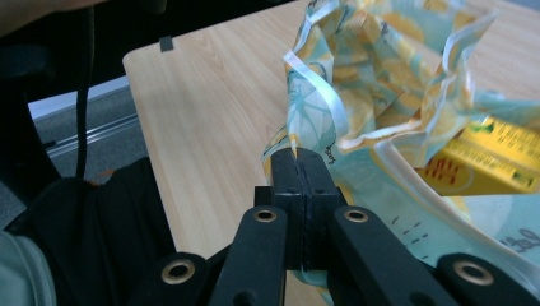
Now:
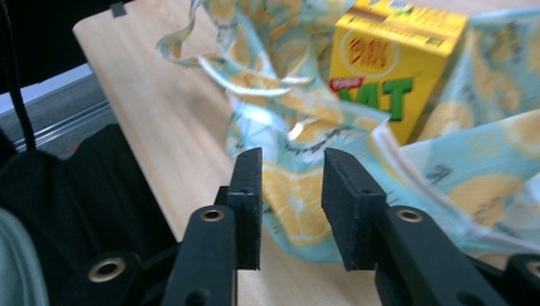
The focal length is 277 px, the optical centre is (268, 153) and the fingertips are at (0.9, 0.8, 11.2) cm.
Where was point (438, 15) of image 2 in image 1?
[526, 140]
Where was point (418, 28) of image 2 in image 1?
[501, 154]
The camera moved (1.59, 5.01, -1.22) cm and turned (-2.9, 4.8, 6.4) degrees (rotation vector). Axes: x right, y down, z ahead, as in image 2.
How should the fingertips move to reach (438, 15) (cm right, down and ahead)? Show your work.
Same point in image 1: (526, 140)
Lens distortion: small
Corrected for the turn = (526, 140) rotated by (2.9, -4.8, -6.4) degrees = (484, 102)
Disparity in y = 102 - 15 = 87 px
Pixels from centre = 102 - 153 = -51 px
Depth = (focal length × move down - pixels from centre × move ahead) / disparity = (277 × 5.01 - (-51) × (-1.22)) / 87 = (1387.77 - 62.22) / 87 = 1325.55 / 87 = 15.2 cm
Right of the camera = (x - centre x) × depth / focal length = (438 - 268) × 15.2 / 277 = 9.3 cm
Down from the camera = (y - centre y) × depth / focal length = (15 - 153) × 15.2 / 277 = -7.6 cm
Offset = (right, down, depth) - fingertips = (9.3, -7.6, 15.2) - (0.9, 0.8, 11.2) = (8.4, -8.4, 4.0) cm
Between the fingers? no
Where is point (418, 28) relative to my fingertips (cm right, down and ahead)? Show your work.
Same point in image 1: (501, 154)
Lens distortion: small
Corrected for the turn = (501, 154) rotated by (2.9, -4.8, -6.4) degrees = (463, 117)
Disparity in y = 117 - 28 = 89 px
Pixels from centre = 117 - 153 = -36 px
Depth = (focal length × move down - pixels from centre × move ahead) / disparity = (277 × 5.01 - (-36) × (-1.22)) / 89 = (1387.77 - 43.92) / 89 = 1343.85 / 89 = 15.1 cm
Right of the camera = (x - centre x) × depth / focal length = (418 - 268) × 15.1 / 277 = 8.2 cm
Down from the camera = (y - centre y) × depth / focal length = (28 - 153) × 15.1 / 277 = -6.8 cm
Offset = (right, down, depth) - fingertips = (8.2, -6.8, 15.1) - (0.9, 0.8, 11.2) = (7.3, -7.6, 3.9) cm
Between the fingers? no
